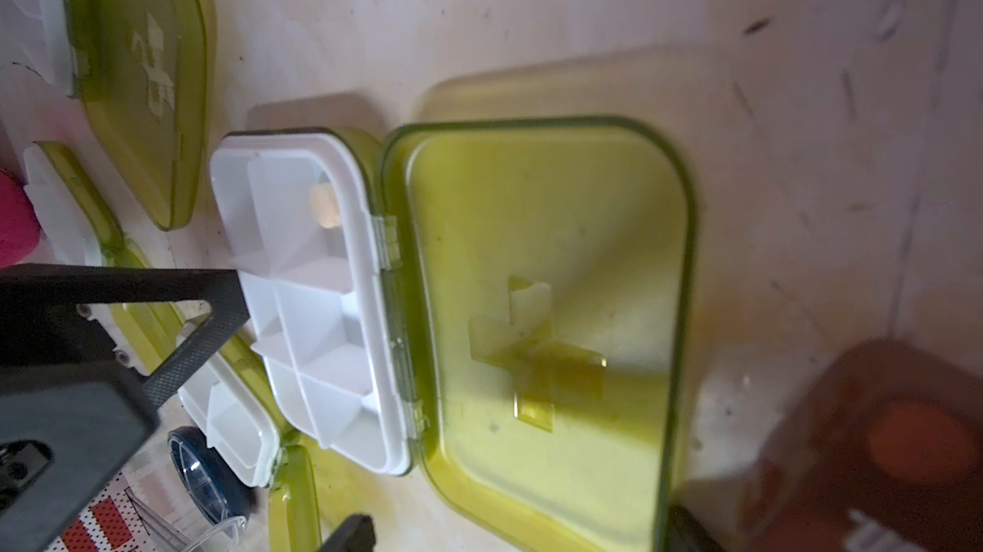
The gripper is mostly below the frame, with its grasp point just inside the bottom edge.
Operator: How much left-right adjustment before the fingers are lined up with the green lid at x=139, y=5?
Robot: 13 cm to the left.
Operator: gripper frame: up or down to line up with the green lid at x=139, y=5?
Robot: Up.
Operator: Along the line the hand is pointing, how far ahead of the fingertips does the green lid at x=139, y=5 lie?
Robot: 11 cm.
